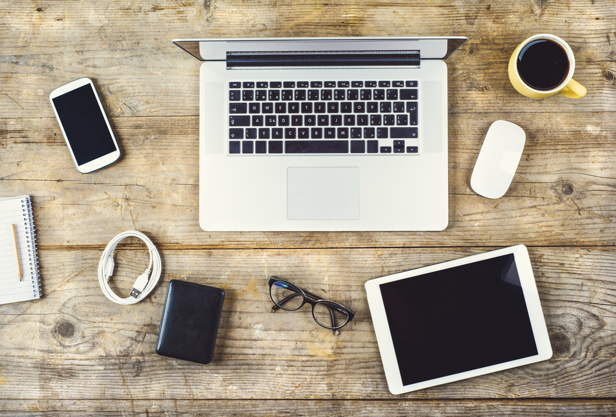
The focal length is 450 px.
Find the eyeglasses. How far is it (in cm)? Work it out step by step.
Location: (301, 297)
Edges: (269, 288), (348, 321)
Size in pixels = sqrt((348 - 269)^2 + (321 - 288)^2) = 86 px
Physical size ≈ 12.8 cm
Distance from the camera = focal length * physical size / size in pixels = 450 * 12.8 / 86 = 67.0 cm
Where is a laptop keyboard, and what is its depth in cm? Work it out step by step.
Location: (323, 116)
Edges: (229, 118), (417, 116)
Size in pixels = sqrt((417 - 229)^2 + (118 - 116)^2) = 188 px
Physical size ≈ 27.3 cm
Distance from the camera = focal length * physical size / size in pixels = 450 * 27.3 / 188 = 65.3 cm
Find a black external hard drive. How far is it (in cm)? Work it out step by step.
Location: (189, 321)
Edges: (182, 359), (197, 284)
Size in pixels = sqrt((197 - 182)^2 + (359 - 284)^2) = 76 px
Physical size ≈ 11.0 cm
Distance from the camera = focal length * physical size / size in pixels = 450 * 11.0 / 76 = 65.1 cm
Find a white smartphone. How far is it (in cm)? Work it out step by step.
Location: (85, 125)
Edges: (67, 83), (101, 167)
Size in pixels = sqrt((101 - 67)^2 + (167 - 83)^2) = 91 px
Physical size ≈ 13.5 cm
Distance from the camera = focal length * physical size / size in pixels = 450 * 13.5 / 91 = 66.8 cm
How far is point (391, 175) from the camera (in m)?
0.639
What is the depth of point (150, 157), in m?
0.681
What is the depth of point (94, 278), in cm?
67.9
